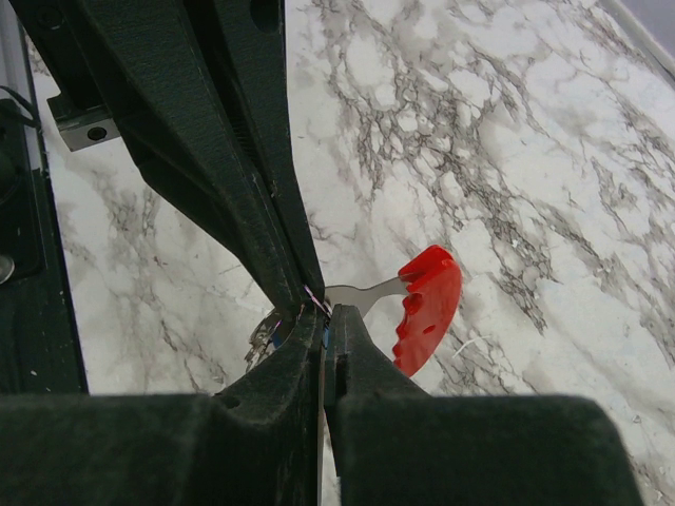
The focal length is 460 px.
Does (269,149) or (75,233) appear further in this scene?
(75,233)

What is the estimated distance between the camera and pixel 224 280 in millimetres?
410

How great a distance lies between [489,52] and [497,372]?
0.387 meters

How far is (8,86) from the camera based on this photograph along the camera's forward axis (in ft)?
1.584

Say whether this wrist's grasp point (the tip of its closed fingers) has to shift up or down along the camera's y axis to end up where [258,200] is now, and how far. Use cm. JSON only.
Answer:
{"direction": "up", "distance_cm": 3.3}

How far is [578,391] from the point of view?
38.6cm

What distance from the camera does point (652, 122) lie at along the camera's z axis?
52.0 cm

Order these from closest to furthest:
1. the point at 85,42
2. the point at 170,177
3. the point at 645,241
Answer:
1. the point at 85,42
2. the point at 170,177
3. the point at 645,241

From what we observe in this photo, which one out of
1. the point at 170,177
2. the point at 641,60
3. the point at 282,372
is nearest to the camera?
the point at 282,372

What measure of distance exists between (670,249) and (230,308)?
43.8 centimetres

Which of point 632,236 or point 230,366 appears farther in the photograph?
point 632,236

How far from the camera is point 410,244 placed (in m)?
0.435

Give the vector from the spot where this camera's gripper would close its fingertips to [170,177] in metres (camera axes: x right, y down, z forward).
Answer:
(-0.054, -0.044, 0.005)

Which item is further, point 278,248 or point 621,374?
point 621,374

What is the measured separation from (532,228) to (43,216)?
1.523 ft

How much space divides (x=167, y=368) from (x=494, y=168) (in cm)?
37.0

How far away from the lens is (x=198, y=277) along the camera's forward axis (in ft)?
1.343

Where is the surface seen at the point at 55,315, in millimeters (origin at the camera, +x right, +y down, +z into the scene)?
(-236, 53, 389)

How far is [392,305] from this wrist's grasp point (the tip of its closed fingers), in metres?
0.265

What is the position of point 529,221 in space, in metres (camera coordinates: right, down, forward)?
(0.194, -0.031, 0.454)

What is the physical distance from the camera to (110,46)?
3.98 inches

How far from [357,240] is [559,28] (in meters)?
0.411

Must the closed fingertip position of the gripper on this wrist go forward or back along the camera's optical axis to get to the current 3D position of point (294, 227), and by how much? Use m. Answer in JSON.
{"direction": "back", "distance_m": 0.021}

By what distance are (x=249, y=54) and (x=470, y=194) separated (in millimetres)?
383

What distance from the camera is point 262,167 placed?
12.2cm

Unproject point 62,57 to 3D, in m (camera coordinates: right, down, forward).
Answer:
(-0.082, -0.058, 0.138)

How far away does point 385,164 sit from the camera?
471mm
